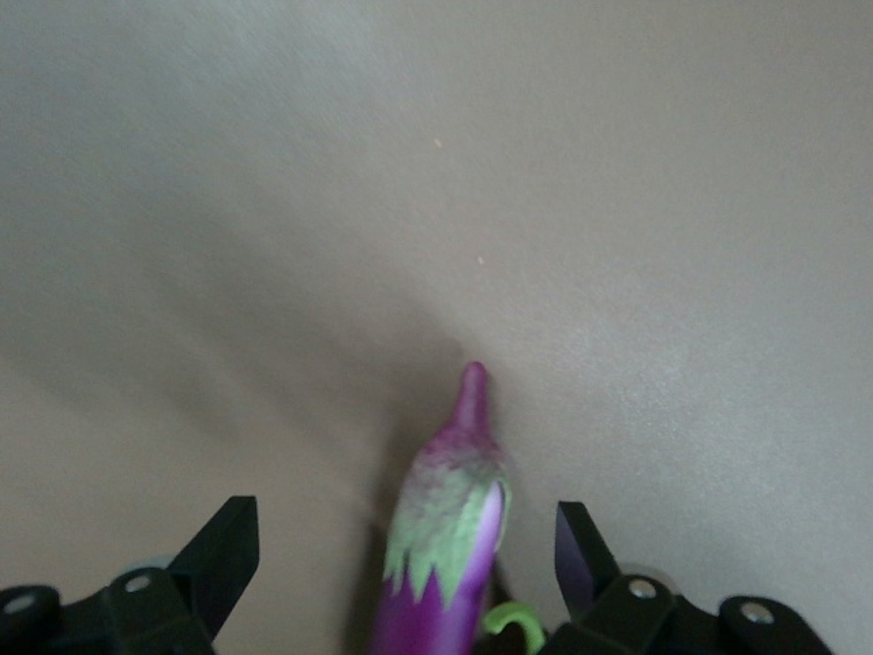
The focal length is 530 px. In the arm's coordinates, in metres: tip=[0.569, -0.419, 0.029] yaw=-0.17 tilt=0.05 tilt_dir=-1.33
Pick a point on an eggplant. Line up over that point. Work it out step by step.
Eggplant: at (444, 547)
Spot straight below the gripper: (408, 520)
Error right in the picture: about 0.011 m
Error up in the picture: about -0.006 m
Picture right, in the arm's axes = (cos(yaw), sin(yaw)) = (cos(-0.17), sin(-0.17)) = (0.986, -0.169)
Picture up, in the arm's axes = (-sin(yaw), cos(yaw)) = (0.169, 0.986)
Move = error right * picture right + error up * picture up = 0.011 * (0.986, -0.169) + (-0.006) * (0.169, 0.986) = (0.010, -0.008) m
Goal = tip + move = (0.569, -0.419) + (0.010, -0.008) = (0.579, -0.427) m
Distance to move = sqrt(0.010^2 + (-0.008)^2) = 0.013 m
Lined up already (within 0.02 m)? 0.013 < 0.02, so yes
